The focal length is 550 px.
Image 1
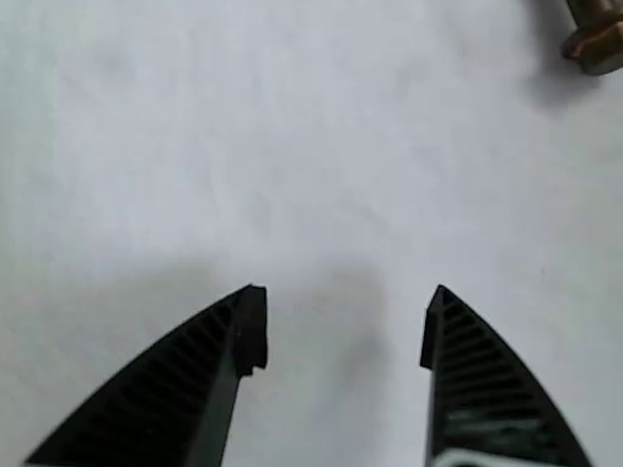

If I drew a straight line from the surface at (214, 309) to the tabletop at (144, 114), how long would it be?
65 millimeters
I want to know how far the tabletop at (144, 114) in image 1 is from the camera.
150 millimeters
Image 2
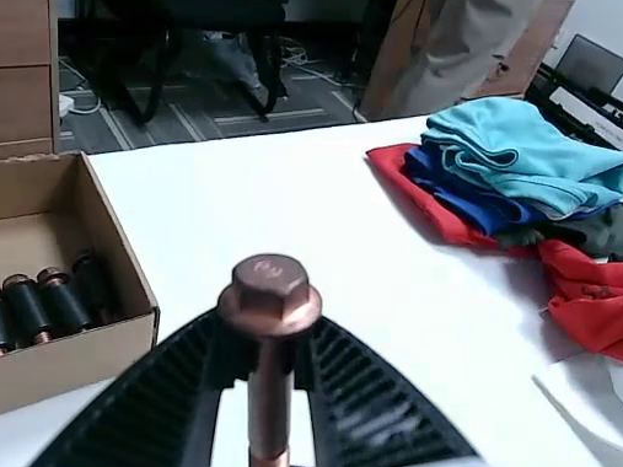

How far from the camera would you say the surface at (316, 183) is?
521 millimeters
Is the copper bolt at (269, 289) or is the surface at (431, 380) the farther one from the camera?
The surface at (431, 380)
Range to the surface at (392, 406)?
99 millimeters
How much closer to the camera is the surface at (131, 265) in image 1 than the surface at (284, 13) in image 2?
1655 millimeters
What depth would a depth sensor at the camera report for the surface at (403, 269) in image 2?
460 millimeters
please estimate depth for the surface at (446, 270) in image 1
142 millimeters
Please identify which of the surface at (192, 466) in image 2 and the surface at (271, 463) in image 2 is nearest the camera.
The surface at (192, 466) in image 2
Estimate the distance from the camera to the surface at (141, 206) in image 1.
147 millimeters
